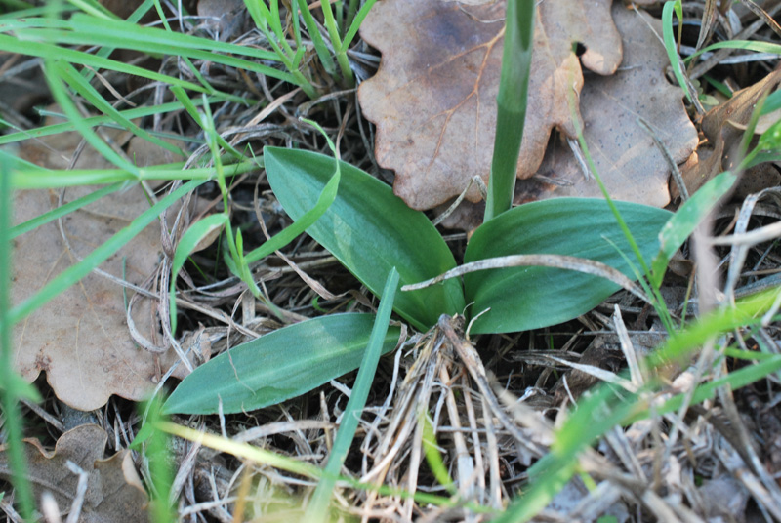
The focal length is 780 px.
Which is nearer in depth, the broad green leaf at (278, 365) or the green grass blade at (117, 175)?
The green grass blade
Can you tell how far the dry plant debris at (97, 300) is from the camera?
22.8 centimeters
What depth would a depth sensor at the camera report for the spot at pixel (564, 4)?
22.3 centimeters
